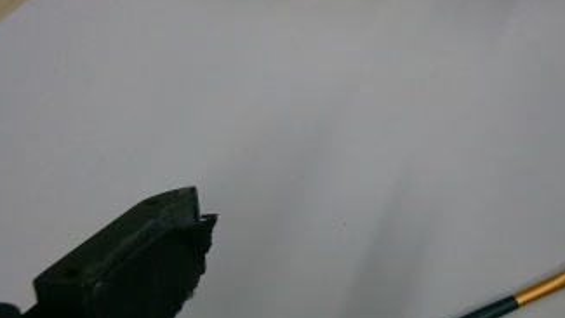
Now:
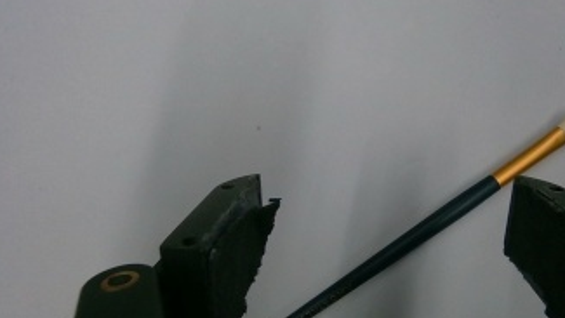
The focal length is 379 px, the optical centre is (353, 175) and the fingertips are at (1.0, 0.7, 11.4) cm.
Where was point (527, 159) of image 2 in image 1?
[540, 289]
